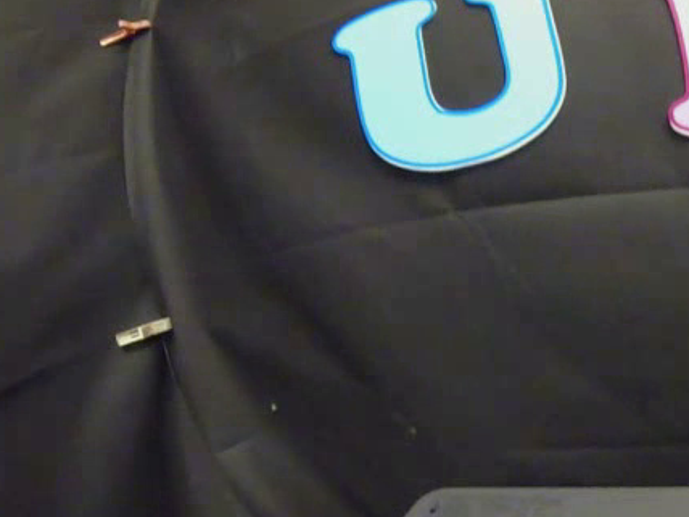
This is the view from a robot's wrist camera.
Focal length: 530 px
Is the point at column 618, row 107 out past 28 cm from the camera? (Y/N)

Y.

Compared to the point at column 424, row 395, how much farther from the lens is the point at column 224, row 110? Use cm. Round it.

14 cm.

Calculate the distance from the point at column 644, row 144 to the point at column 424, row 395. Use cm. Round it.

49 cm.

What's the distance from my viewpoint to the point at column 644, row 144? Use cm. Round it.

53 cm.

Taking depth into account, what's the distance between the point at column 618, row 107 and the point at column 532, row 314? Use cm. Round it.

31 cm.

